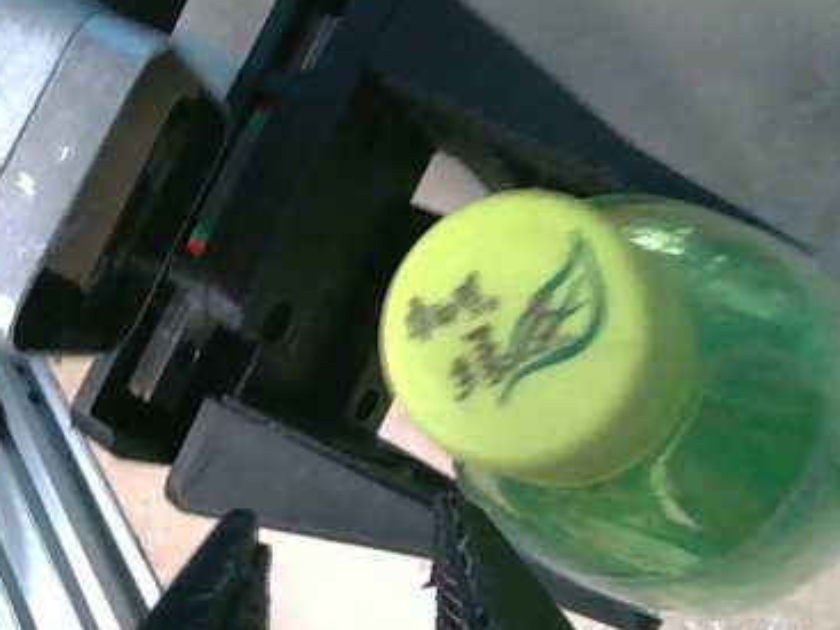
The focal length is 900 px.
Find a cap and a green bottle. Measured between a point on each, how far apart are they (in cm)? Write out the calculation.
Cap: at (536, 342), depth: about 9.0 cm
Green bottle: at (648, 383), depth: about 8.6 cm
Difference in the image plane: about 1.0 cm
Depth difference = 9.0 - 8.6 = 0.4 cm
Distance = sqrt(difference in the image plane^2 + depth difference^2) = sqrt(1.0^2 + 0.4^2) = 1.1 cm
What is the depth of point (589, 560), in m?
0.115
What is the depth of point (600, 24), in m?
0.335
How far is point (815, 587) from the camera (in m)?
0.259
